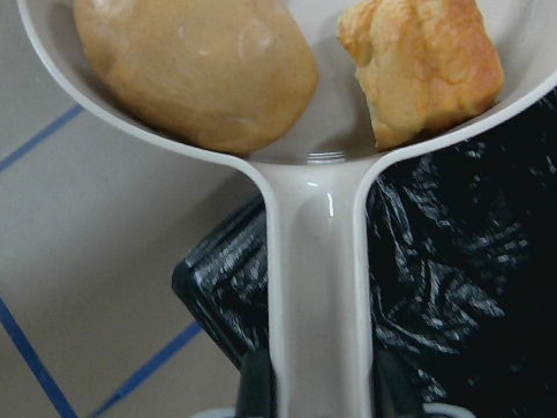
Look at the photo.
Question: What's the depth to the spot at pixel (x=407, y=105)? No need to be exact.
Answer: 20 centimetres

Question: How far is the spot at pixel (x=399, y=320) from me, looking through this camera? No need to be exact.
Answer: 36 centimetres

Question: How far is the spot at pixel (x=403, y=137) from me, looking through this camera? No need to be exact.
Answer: 20 centimetres

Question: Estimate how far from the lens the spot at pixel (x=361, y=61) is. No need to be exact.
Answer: 21 centimetres

